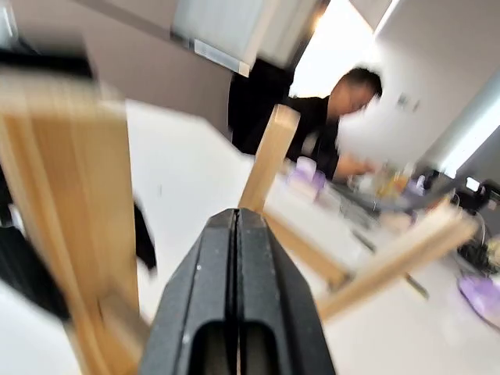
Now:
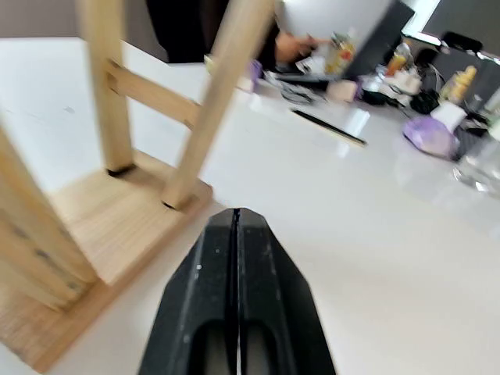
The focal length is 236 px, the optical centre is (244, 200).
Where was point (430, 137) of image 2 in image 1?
[493, 307]
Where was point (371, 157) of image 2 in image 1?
[435, 316]
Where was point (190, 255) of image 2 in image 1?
on the gripper
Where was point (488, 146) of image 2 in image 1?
out of view
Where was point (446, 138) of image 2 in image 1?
out of view
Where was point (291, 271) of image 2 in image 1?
on the gripper
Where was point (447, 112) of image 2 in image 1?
out of view
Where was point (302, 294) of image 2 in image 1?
on the gripper
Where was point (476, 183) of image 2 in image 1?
out of view
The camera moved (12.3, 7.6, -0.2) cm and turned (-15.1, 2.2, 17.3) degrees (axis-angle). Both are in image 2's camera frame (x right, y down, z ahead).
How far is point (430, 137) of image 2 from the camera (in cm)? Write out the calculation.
Same point in image 1: (493, 307)
Lens distortion: too large to triangulate
Depth by eye ≈ 59.9 cm
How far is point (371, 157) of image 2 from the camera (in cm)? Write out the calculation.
Same point in image 1: (435, 316)
Lens distortion: small
Without the rotation = (435, 316) rotated by (15.1, -2.2, -17.3) degrees = (425, 191)
Parallax in x = 425 − 371 = 54 px
Pixels from centre = 425 − 244 = 181 px
Depth = (focal length × move right − pixels from centre × move ahead) / parallax = (236 × 12.3 − 181 × (-0.2)) / 54 = (2902.8 − (-36.2)) / 54 = 2939 / 54 = 54.4 cm
